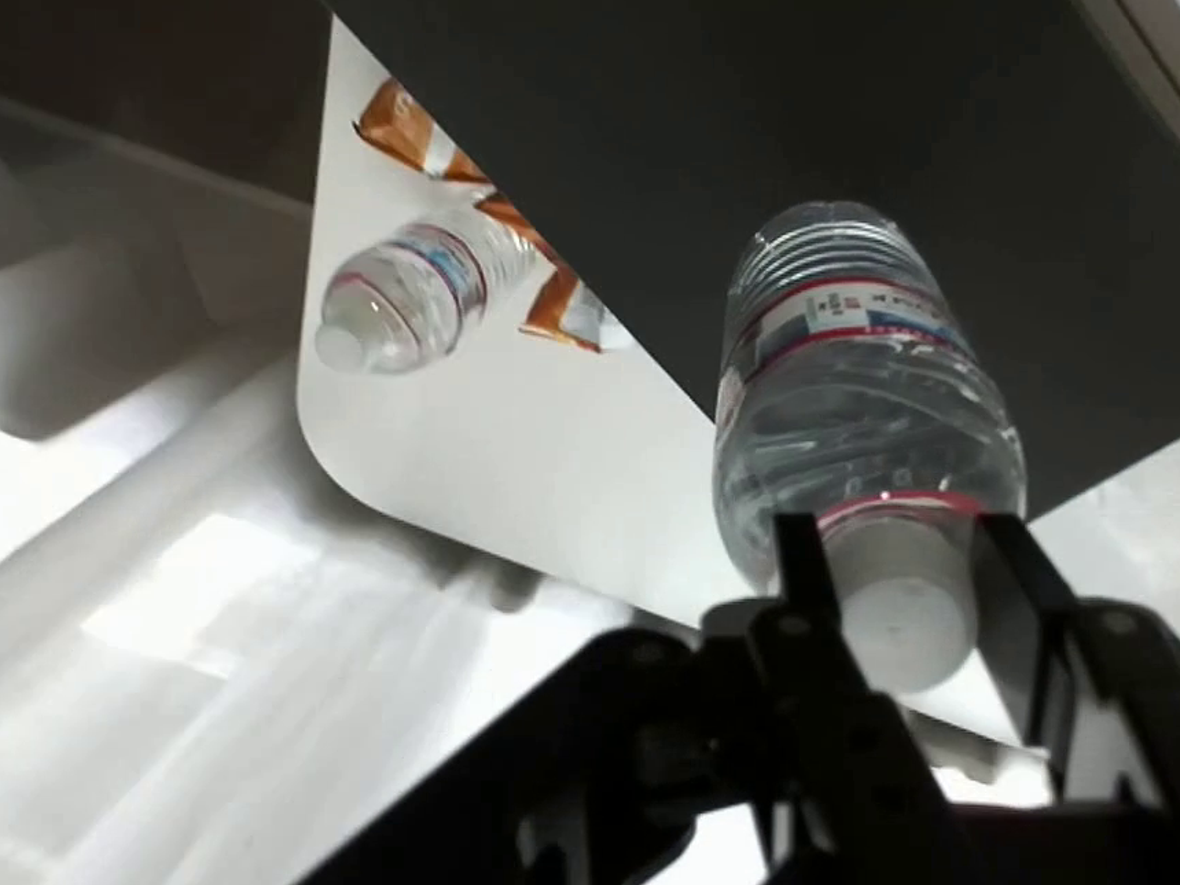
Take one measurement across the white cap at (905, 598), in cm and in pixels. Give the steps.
Physical size: about 2.9 cm
Opposite edges: (888, 519), (926, 689)
Apparent size = sqrt((926 - 888)^2 + (689 - 519)^2) = 174 px
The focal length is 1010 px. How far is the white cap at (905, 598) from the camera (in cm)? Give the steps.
Depth = focal length * physical size / apparent size = 1010 * 2.9 / 174 = 16.8 cm
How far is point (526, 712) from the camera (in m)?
0.108
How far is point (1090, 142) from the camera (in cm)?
35.4
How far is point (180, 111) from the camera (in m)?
1.504
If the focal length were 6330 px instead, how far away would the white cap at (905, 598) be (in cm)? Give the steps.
Depth = focal length * physical size / apparent size = 6330 * 2.9 / 174 = 105.5 cm
